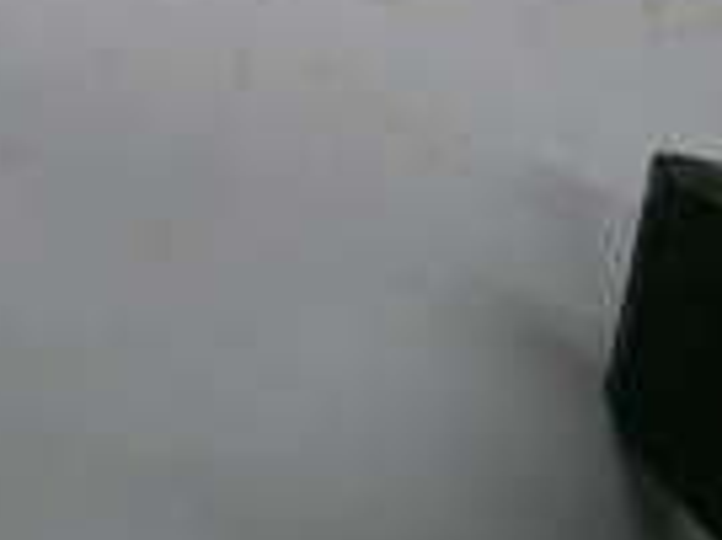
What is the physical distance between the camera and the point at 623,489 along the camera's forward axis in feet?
0.37

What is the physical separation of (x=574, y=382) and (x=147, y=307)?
1.54 inches

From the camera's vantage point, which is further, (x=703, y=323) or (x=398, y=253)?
(x=398, y=253)

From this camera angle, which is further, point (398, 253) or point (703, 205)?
point (398, 253)

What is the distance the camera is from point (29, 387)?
10.1cm

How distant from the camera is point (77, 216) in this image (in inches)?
4.26

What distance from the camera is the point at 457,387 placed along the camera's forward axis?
111 mm

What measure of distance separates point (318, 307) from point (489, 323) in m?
0.02

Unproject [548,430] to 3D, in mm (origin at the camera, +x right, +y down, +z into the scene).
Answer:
(16, 14, 112)

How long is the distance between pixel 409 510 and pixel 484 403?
0.040 feet

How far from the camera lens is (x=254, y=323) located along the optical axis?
0.11 meters

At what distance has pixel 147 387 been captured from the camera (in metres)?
0.10

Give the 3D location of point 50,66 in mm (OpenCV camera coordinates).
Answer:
(-31, -20, 114)

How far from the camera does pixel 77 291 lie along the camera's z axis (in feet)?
0.35

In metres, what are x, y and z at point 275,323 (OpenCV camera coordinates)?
(-0.008, 0.005, 0.109)

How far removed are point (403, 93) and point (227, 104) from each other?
0.02 m

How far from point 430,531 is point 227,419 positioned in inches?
0.76

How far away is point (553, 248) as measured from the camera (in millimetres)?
119

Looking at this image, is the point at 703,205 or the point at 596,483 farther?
the point at 596,483

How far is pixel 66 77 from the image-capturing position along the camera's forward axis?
11.4 cm
